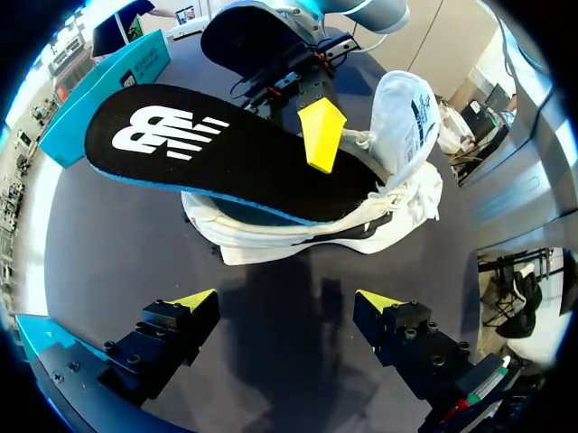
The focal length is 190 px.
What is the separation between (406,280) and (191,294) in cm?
25.9

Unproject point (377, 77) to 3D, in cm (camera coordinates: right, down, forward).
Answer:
(23.2, -36.8, 34.7)

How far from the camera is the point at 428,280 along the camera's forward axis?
7.90 inches

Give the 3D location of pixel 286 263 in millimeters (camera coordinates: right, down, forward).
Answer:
(-1, 46, 201)

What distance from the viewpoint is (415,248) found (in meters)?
0.21

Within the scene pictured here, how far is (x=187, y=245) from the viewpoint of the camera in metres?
0.20

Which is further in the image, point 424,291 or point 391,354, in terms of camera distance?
point 424,291

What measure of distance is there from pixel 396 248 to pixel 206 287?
230 millimetres

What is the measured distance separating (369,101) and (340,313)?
372mm

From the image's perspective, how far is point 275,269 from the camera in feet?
0.65

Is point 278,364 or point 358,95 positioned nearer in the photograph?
point 278,364

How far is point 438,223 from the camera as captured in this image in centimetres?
22.7

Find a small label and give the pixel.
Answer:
(417, 108)

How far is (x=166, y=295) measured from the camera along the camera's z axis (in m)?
0.18

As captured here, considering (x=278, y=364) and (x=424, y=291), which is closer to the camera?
(x=278, y=364)

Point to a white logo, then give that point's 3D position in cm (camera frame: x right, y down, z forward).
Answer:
(167,131), at (-5.5, -4.1, 6.7)

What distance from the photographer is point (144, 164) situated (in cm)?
6.1

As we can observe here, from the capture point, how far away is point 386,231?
0.570 ft
